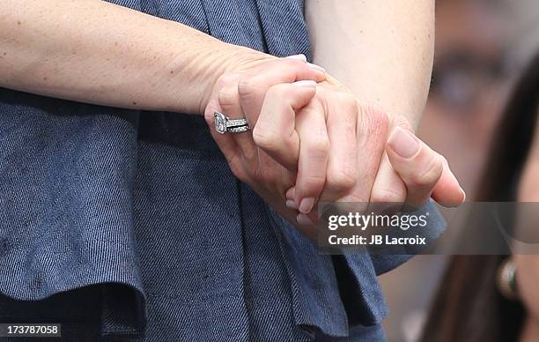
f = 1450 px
Input: Looking at this photo, what's the depth of the diamond engagement ring near [230, 124] (meters)? A rough figure will do.
Output: 0.81 m.
Input: Depth order question: does the point at [77, 266] come after the point at [417, 20] going away from the camera?
Output: Nope.
Input: Camera distance of the point at [397, 241] (meters)? A rough figure will do.
Output: 0.84 m.
Input: Quick sanity check: the point at [195, 0] more than 2 m out from the camera?
Output: Nope.
